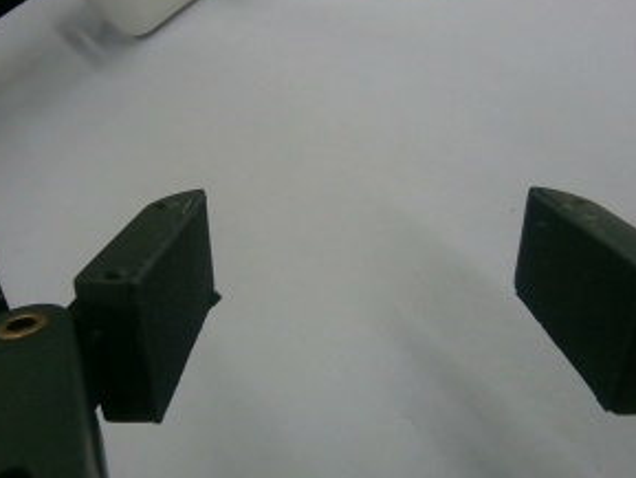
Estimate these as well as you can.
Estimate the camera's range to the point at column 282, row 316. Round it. 19 centimetres
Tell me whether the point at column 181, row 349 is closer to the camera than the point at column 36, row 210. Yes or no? yes
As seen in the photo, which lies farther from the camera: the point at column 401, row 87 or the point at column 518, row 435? the point at column 401, row 87
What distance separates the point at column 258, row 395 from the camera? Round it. 17 centimetres
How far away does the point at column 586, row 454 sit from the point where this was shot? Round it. 13 centimetres
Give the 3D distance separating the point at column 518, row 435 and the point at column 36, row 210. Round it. 28 centimetres
